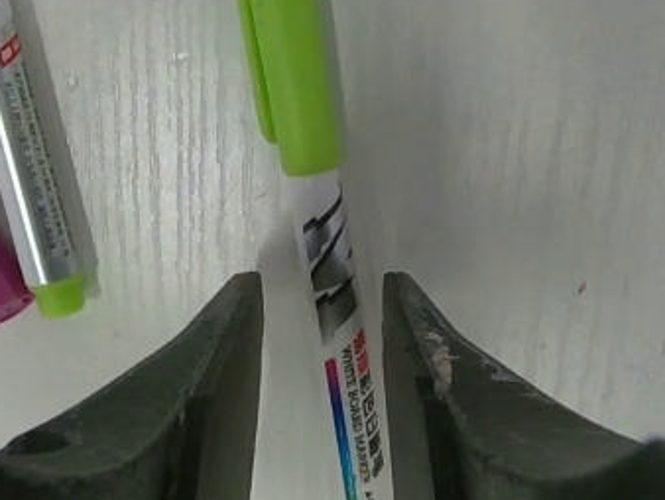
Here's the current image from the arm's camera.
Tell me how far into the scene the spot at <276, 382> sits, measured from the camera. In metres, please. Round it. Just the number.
0.16
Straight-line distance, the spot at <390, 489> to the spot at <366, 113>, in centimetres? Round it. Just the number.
8
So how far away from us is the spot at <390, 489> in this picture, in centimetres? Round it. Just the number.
16
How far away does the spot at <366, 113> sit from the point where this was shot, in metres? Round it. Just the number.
0.14
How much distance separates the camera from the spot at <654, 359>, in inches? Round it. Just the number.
6
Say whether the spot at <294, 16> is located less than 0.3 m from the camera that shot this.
Yes
